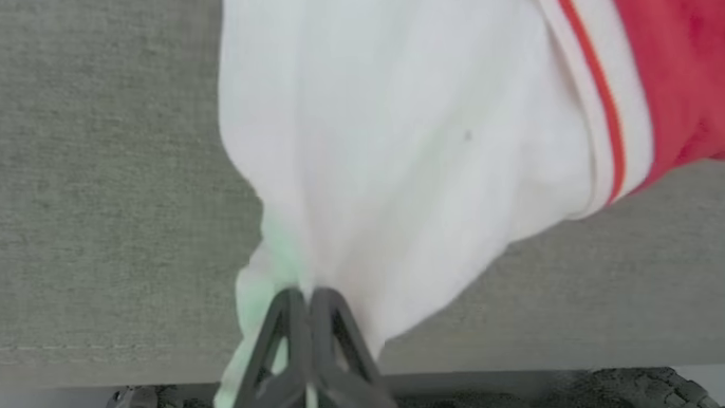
Operator: How far is the spot at <532, 267> from where the picture was taken? No need to be exact. Don't use digits.
Robot: Eighteen centimetres.
Operator: How far is the spot at <84, 227> from where the picture was taken? No need to be exact. Don't use digits.
Robot: Thirteen centimetres.
Operator: How far is the spot at <400, 181> from where the picture was taken? No need to be exact. Don't use digits.
Robot: Twelve centimetres.
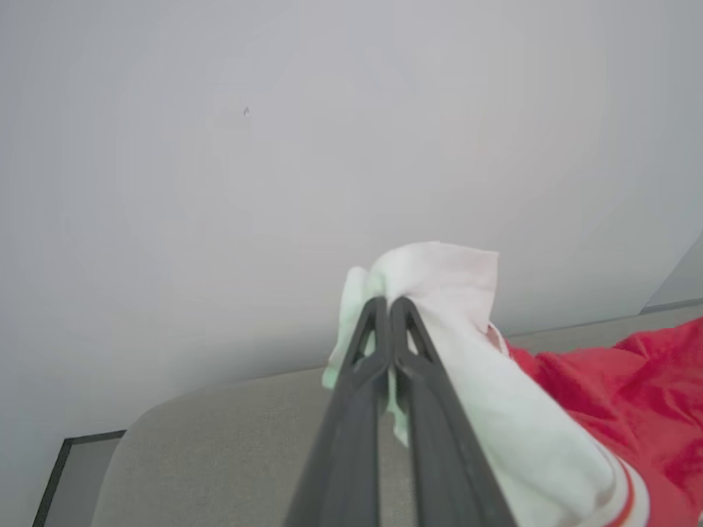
Operator: How far is the spot at <172, 104> from where the picture was taken? No need to be exact. Don't use digits.
Robot: Thirty-six centimetres.
Operator: How far is the spot at <316, 25> from where the picture was taken? No need to be exact. Don't use digits.
Robot: Thirty-two centimetres.
Operator: How far is the spot at <6, 49> from where the picture was taken? No need to be exact. Don't use digits.
Robot: Thirty-two centimetres.
